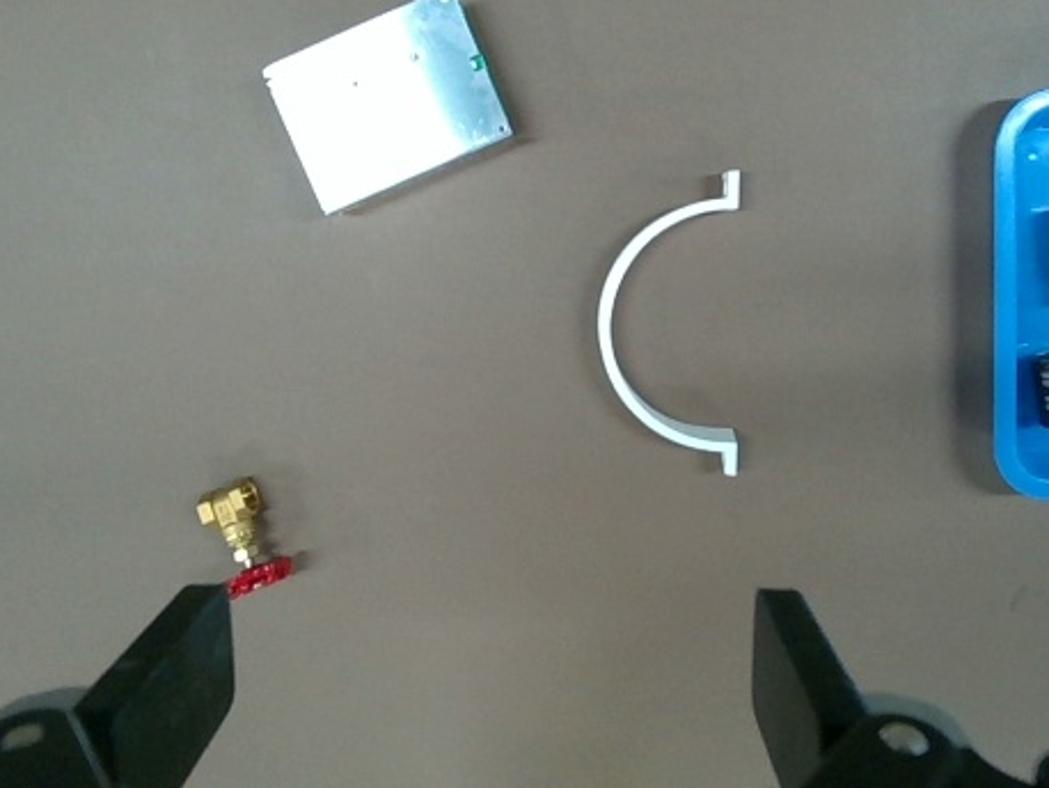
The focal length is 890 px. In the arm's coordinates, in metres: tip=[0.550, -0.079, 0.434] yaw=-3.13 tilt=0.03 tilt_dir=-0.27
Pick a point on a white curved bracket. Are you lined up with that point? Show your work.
White curved bracket: pixel (702, 438)
Spot straight below the gripper: (554, 341)
Offset right in the image ≈ 0.096 m
Offset up in the image ≈ -0.064 m
Image right, in the arm's axes = (cos(yaw), sin(yaw)) = (cos(-3.13), sin(-3.13)) = (-1.000, -0.012)
Image up, in the arm's axes = (-sin(yaw), cos(yaw)) = (0.012, -1.000)
Move = offset right × image right + offset up × image up = 0.096 × (-1.000, -0.012) + (-0.064) × (0.012, -1.000) = (-0.097, 0.063) m
Target = tip + move = (0.550, -0.079) + (-0.097, 0.063) = (0.453, -0.016) m
Length of the move = √((-0.097)² + 0.063²) = 0.116 m
Lined up (within 0.02 m)? 0.116 ≥ 0.02, so no
